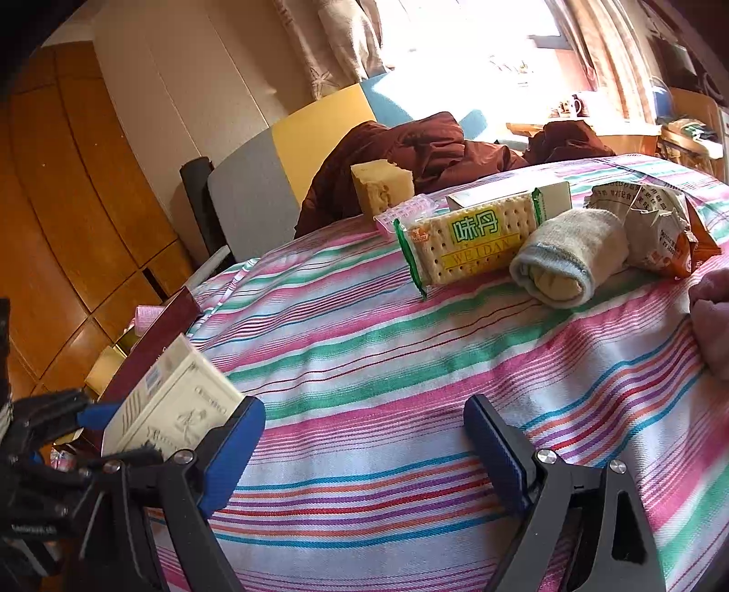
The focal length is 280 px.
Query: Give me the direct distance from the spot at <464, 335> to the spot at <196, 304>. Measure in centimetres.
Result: About 36.4cm
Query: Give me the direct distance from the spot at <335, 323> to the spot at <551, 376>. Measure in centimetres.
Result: About 15.7cm
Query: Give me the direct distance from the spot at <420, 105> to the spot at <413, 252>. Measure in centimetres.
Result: About 90.1cm
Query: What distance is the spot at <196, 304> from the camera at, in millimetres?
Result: About 355mm
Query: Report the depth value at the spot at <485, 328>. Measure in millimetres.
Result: About 148mm
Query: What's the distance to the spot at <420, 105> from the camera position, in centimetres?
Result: About 73.6cm
